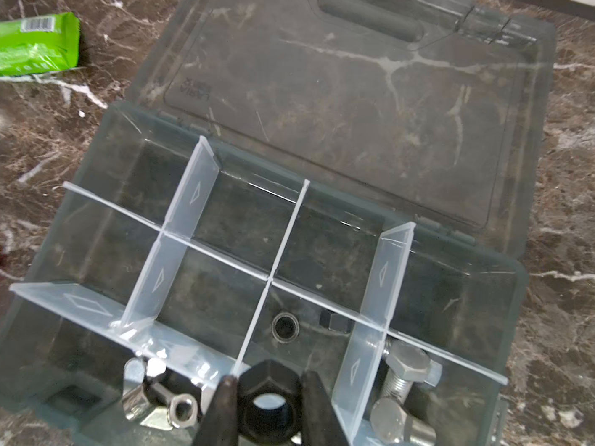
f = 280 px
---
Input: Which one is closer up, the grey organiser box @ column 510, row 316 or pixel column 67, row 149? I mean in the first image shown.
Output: grey organiser box @ column 510, row 316
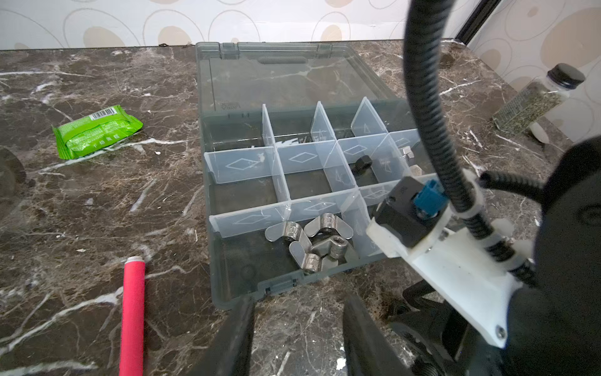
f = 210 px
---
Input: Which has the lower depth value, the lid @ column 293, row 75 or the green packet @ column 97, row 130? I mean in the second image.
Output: green packet
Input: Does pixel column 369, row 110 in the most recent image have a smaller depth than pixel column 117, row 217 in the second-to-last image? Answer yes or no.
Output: No
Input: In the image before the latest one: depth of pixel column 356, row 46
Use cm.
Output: 26.3
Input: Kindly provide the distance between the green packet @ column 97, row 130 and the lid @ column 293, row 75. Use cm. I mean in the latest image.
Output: 29.7
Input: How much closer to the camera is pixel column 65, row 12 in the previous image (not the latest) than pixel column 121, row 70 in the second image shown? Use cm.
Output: 8.9
